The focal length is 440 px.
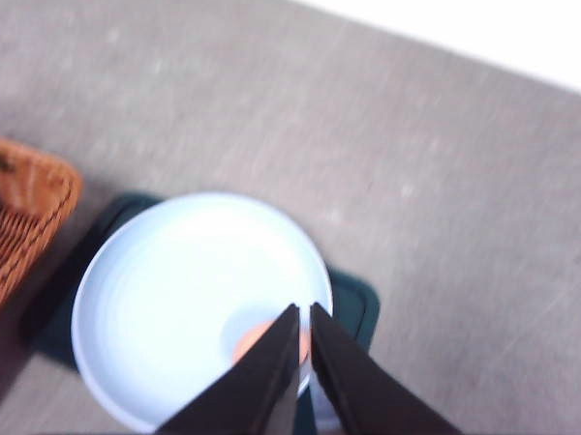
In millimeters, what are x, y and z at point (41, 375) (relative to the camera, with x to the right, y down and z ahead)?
(-190, 121, 342)

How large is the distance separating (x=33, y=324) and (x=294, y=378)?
337 mm

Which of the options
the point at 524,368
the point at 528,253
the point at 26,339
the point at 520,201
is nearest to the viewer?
the point at 26,339

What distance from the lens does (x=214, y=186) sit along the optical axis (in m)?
0.452

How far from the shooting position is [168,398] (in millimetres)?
333

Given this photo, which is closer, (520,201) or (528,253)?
(528,253)

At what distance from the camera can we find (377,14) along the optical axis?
623mm

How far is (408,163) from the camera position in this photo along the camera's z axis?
1.630 feet

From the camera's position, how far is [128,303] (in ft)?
1.200

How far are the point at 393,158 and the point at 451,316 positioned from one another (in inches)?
7.50

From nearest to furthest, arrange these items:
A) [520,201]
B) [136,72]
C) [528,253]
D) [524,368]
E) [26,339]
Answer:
[26,339], [524,368], [528,253], [520,201], [136,72]

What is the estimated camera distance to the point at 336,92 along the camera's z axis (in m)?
0.551

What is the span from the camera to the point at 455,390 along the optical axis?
0.363 m

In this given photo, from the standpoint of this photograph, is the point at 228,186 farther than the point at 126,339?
Yes

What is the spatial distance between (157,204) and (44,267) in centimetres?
10.9

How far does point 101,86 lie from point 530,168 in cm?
51.1

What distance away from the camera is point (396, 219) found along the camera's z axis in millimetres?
452

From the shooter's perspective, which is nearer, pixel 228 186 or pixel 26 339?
pixel 26 339

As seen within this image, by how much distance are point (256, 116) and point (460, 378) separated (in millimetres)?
346

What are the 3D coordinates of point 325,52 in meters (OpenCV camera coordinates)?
(0.048, -0.224, 0.591)

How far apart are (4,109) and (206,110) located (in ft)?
0.700

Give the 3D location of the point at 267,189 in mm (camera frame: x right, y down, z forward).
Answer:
(-24, -29, 457)

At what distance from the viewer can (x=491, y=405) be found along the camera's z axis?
0.359 metres
